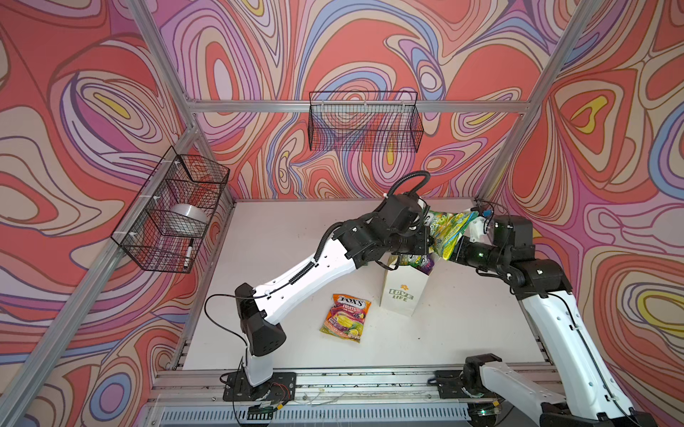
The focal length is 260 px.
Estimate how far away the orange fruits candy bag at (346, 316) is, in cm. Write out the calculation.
Edges: (327, 311), (364, 321)
Real span ≈ 12.6 cm
Span in pixels = √((364 - 327)² + (321 - 311)²) = 38 px
Distance from the camera = focal length × real span / span in pixels = 260 × 12.6 / 38 = 86.2 cm
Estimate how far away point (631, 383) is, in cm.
61.6
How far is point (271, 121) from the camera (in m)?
0.988
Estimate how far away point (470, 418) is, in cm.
71.2
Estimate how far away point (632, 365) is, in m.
0.610
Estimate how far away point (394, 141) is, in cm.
105.1
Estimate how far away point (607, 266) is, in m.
0.663
